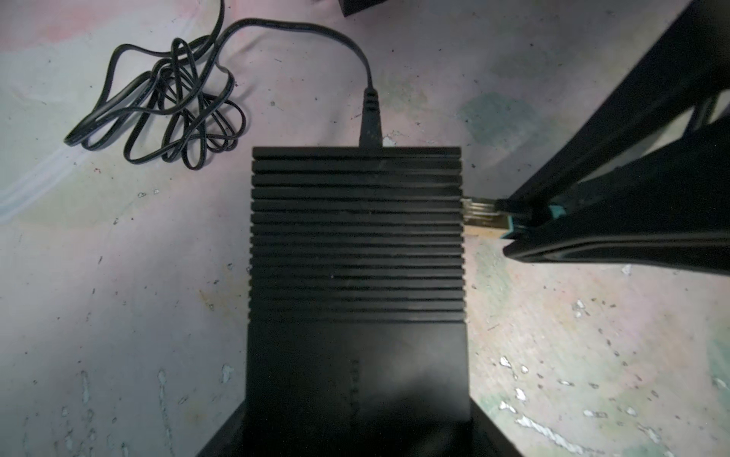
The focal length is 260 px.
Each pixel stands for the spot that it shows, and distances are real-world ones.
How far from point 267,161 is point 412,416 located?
0.082m

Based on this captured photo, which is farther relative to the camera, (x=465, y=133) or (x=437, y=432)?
(x=465, y=133)

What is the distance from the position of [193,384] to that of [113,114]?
0.156 meters

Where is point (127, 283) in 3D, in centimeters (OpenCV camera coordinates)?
(-13.3, 1.8, 14.9)

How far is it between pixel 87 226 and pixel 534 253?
0.771 ft

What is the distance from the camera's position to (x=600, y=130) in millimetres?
69

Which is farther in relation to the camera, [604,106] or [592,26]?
[592,26]

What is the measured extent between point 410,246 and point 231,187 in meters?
0.121

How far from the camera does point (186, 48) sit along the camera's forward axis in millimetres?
149

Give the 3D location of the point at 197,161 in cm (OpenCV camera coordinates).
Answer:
(-9.5, -5.0, 15.4)

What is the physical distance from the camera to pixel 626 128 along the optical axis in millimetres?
63

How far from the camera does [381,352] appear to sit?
0.243 feet

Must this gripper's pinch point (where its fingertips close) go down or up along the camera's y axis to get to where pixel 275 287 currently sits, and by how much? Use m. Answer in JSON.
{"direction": "up", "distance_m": 0.040}

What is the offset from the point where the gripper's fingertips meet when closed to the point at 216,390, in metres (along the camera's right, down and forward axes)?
(-0.074, 0.020, 0.045)

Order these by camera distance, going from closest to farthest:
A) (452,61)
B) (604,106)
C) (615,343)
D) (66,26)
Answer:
(604,106)
(615,343)
(452,61)
(66,26)

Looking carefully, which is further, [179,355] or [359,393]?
[179,355]

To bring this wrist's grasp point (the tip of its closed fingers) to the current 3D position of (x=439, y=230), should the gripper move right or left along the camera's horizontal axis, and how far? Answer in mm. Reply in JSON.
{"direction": "right", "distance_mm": 26}

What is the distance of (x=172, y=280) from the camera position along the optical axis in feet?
0.484

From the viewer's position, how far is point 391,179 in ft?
0.256

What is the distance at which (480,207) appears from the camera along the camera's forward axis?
90 millimetres

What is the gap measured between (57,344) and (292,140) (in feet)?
0.577

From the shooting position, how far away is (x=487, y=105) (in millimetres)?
146

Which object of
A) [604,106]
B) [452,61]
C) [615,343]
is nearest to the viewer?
[604,106]

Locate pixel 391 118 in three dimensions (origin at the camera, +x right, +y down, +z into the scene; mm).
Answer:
(21, -71, 149)

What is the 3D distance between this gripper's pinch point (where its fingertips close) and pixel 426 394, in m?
0.032

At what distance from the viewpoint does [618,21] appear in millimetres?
146

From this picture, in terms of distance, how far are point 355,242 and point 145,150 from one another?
161mm
